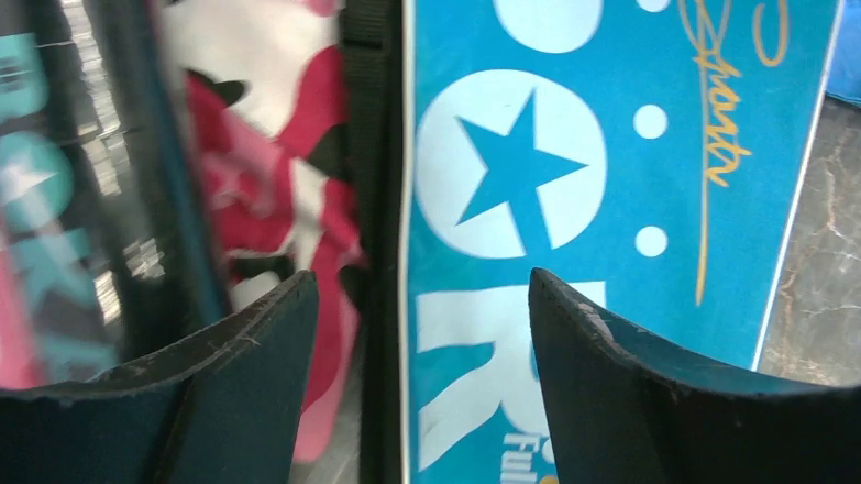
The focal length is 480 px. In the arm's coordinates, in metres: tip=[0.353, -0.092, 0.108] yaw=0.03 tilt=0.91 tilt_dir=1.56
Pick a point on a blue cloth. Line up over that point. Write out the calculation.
Blue cloth: pixel (857, 87)
Spot straight below the gripper: (416, 266)
Offset right in the picture ≈ 0.252 m
Offset up in the picture ≈ 0.095 m
Picture right, in the arm's axes = (cos(yaw), sin(yaw)) = (cos(0.03), sin(0.03)) = (1.000, 0.030)
Picture up, in the arm's axes = (-sin(yaw), cos(yaw)) = (-0.030, 1.000)
Move = offset right × picture right + offset up × picture up = 0.252 × (1.000, 0.030) + 0.095 × (-0.030, 1.000) = (0.249, 0.103) m
Goal = tip + move = (0.353, -0.092) + (0.249, 0.103) = (0.602, 0.011) m
Distance to move = √(0.249² + 0.103²) = 0.269 m
Lined up before the move (within 0.02 m)? 0.269 ≥ 0.02, so no
